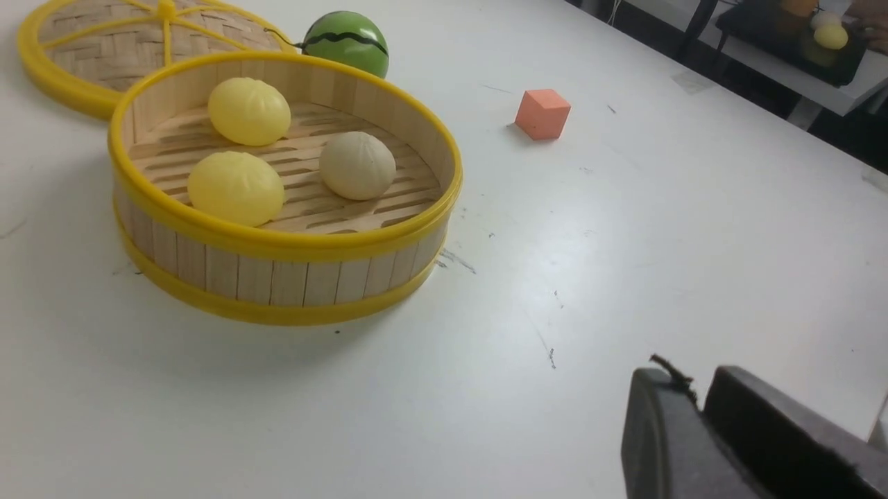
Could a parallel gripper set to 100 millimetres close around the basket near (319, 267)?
no
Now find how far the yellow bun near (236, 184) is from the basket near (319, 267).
approx. 71 millimetres
